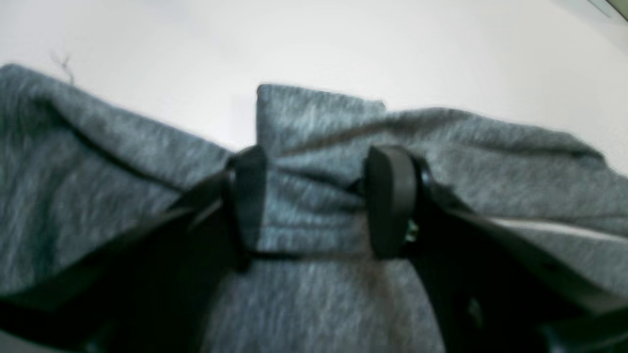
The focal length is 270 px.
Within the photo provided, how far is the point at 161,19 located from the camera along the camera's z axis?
0.501 ft

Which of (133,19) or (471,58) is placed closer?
(133,19)

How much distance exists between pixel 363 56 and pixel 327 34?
0.092 feet

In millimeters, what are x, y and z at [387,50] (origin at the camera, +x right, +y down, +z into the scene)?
(47, -89, 184)

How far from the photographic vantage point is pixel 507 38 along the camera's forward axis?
22.3 cm

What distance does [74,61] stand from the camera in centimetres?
13.4

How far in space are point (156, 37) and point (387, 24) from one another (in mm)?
152

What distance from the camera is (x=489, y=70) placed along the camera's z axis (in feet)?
0.663

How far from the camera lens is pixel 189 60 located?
147 millimetres

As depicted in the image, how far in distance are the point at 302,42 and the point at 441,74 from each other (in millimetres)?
99

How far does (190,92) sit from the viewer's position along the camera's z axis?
5.54 inches

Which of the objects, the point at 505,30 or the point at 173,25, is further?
the point at 505,30

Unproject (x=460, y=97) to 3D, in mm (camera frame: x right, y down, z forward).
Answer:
(98, -57, 184)

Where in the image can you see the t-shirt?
[98, 186]

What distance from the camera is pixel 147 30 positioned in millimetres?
148

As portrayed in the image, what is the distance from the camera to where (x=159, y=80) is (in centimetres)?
14.0

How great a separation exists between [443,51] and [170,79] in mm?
186
